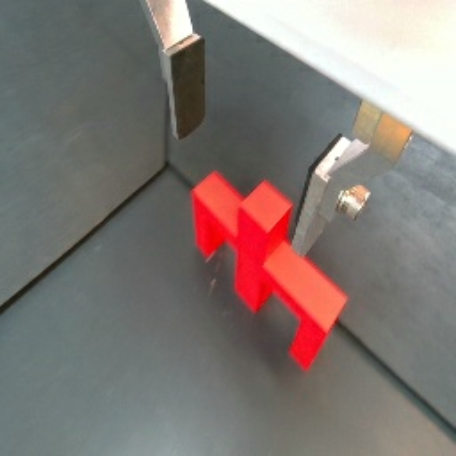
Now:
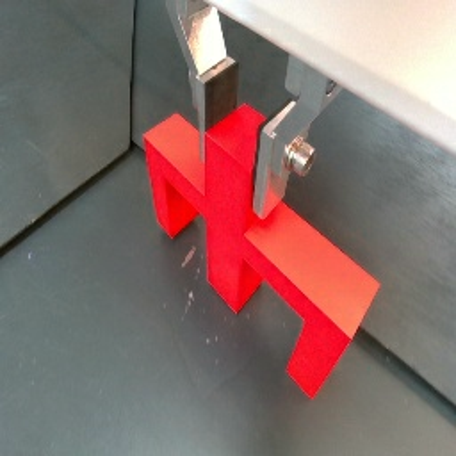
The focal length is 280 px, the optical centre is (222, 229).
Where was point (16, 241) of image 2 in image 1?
[87, 236]
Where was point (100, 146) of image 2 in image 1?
[144, 165]
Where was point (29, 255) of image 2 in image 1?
[97, 248]
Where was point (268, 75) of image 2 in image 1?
[272, 126]
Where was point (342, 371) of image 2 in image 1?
hidden
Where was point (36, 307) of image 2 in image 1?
[107, 285]
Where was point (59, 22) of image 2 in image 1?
[116, 72]
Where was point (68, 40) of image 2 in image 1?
[122, 85]
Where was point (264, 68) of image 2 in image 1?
[269, 120]
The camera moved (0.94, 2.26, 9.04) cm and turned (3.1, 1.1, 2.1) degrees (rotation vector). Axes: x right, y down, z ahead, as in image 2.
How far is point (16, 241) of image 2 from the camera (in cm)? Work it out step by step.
Same point in image 1: (87, 236)
Lens distortion: small
Without the rotation = (87, 236) rotated by (-3.1, -1.1, -2.1) degrees = (80, 256)
Shift in x = 80 - 16 = 64 px
Pixels from centre = 80 - 222 = -142 px
Depth = (focal length × move right - pixels from centre × move ahead) / shift = (280 × 0.94 - (-142) × 9.04) / 64 = (263.2 - (-1283.68)) / 64 = 1546.88 / 64 = 24.2 cm
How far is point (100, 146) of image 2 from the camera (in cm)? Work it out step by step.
Same point in image 1: (144, 165)
Lens distortion: small, but non-square pixels can throw off triangulation
Depth ≈ 27.7 cm
